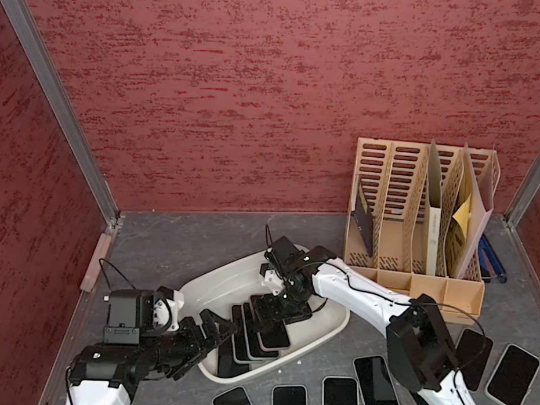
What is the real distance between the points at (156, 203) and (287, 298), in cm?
60.3
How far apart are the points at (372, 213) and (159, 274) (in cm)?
60.8
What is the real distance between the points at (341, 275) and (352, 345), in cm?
31.7
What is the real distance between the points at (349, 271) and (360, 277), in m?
0.023
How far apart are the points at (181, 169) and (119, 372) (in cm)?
73.5
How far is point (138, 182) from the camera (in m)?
1.191
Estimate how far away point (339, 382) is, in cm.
91.8
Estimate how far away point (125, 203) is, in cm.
124.8
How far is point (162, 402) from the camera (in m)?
0.887
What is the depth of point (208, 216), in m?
1.232
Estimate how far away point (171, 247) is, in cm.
116.4
